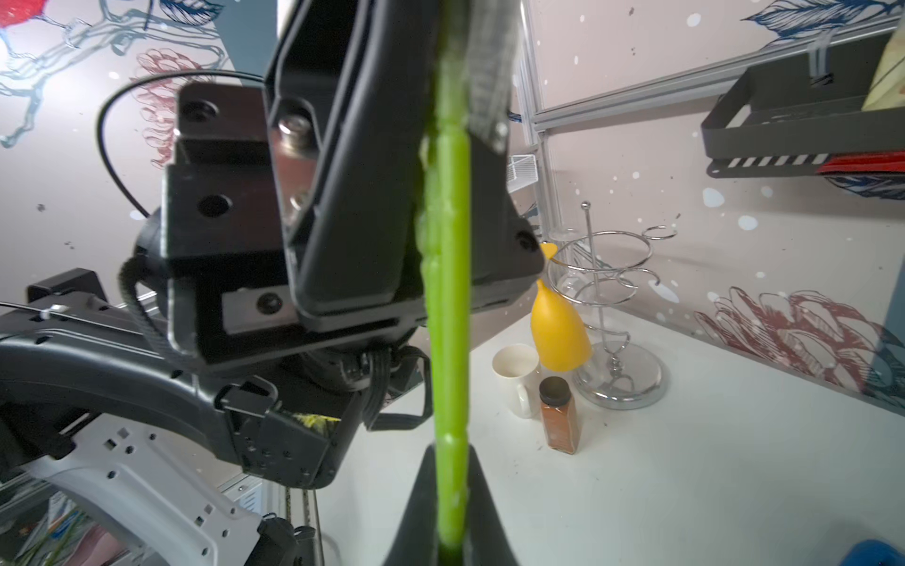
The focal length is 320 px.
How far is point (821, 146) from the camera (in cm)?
28.9
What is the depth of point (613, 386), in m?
0.54
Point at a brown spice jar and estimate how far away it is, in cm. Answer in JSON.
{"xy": [558, 417], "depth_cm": 45.3}
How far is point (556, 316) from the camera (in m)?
0.47
